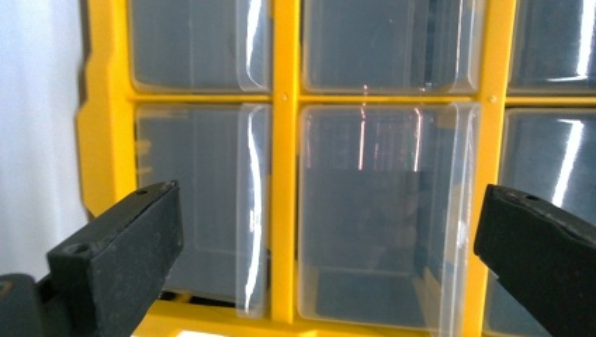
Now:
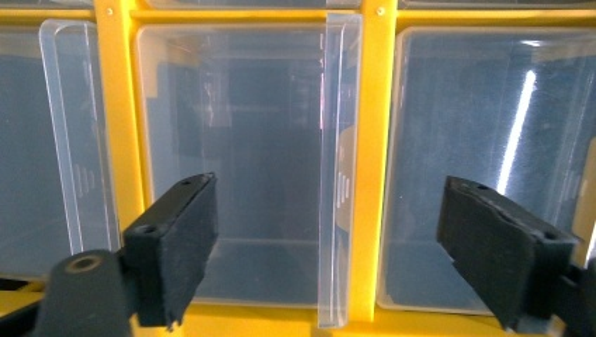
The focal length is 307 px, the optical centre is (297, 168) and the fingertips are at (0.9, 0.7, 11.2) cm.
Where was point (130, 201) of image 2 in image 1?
[283, 236]
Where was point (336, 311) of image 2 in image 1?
[450, 334]
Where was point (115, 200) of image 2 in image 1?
[274, 235]
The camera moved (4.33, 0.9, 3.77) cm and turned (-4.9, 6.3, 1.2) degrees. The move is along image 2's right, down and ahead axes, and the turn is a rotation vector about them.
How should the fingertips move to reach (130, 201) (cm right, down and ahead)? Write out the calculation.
Match in image 1: (283, 236)
Lens distortion: small
Without the rotation = (283, 236) rotated by (4.9, -6.3, -1.2) degrees = (250, 210)
Shift in x = 250 - 130 = 120 px
Pixels from centre = 250 - 297 = -47 px
Depth = (focal length * move right - pixels from centre * move ahead) / shift = (307 * 4.33 - (-47) * 3.77) / 120 = (1329.31 - (-177.19)) / 120 = 1506.5 / 120 = 12.6 cm
Right of the camera = (x - centre x) * depth / focal length = (130 - 297) * 12.6 / 307 = -6.9 cm
Down from the camera = (y - centre y) * depth / focal length = (201 - 168) * 12.6 / 307 = 1.4 cm
From the fingertips = (right, down, depth) - fingertips = (-6.9, 1.4, 12.6) - (0.9, 0.7, 11.2) = (-7.8, 0.7, 1.4) cm
Between the fingers? no
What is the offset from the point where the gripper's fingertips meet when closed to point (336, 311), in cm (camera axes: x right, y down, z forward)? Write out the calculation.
Match in image 1: (450, 334)
Lens distortion: small
Without the rotation = (450, 334) rotated by (4.9, -6.3, -1.2) degrees = (408, 292)
Shift in x = 408 - 336 = 72 px
Pixels from centre = 408 - 297 = 111 px
Depth = (focal length * move right - pixels from centre * move ahead) / shift = (307 * 4.33 - 111 * 3.77) / 72 = (1329.31 - 418.47) / 72 = 910.84 / 72 = 12.7 cm
Right of the camera = (x - centre x) * depth / focal length = (336 - 297) * 12.7 / 307 = 1.6 cm
Down from the camera = (y - centre y) * depth / focal length = (311 - 168) * 12.7 / 307 = 5.9 cm
From the fingertips = (right, down, depth) - fingertips = (1.6, 5.9, 12.7) - (0.9, 0.7, 11.2) = (0.7, 5.2, 1.5) cm
Between the fingers? no
